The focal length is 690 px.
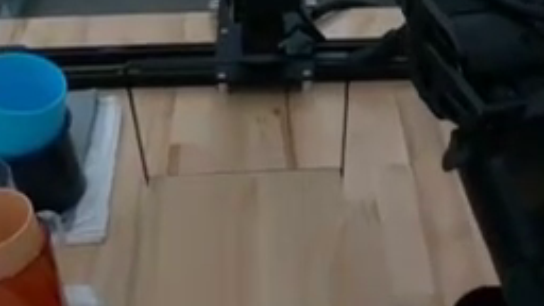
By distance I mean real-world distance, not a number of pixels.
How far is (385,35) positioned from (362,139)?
15.8 centimetres

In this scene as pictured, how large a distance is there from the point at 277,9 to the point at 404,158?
0.235 metres

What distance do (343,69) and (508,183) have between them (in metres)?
0.565

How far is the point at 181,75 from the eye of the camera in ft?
3.018

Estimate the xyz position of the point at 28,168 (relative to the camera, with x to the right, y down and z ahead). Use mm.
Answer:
(-234, 17, 672)

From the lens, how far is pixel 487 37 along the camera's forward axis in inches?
14.79

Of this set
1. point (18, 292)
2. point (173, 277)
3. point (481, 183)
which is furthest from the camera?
point (173, 277)

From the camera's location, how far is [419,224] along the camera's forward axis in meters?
0.717

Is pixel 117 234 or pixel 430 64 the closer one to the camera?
pixel 430 64

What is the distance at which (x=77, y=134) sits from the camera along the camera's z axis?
0.820m

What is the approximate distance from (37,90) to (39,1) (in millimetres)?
2381

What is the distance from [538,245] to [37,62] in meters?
0.511

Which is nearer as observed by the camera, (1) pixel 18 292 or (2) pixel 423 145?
(1) pixel 18 292

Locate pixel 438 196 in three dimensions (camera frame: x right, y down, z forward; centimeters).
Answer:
(18.2, 4.8, 74.7)

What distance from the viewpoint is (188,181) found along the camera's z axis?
0.711 metres

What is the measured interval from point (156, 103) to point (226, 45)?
11.8 centimetres

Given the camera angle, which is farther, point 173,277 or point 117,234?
point 117,234

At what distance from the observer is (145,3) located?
9.366 ft

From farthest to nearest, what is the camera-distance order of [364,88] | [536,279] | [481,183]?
[364,88], [481,183], [536,279]

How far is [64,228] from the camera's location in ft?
2.334

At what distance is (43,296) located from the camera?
1.740 ft

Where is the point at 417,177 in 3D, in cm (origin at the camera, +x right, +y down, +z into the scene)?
(16.3, 2.9, 77.2)

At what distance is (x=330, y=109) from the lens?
0.871m
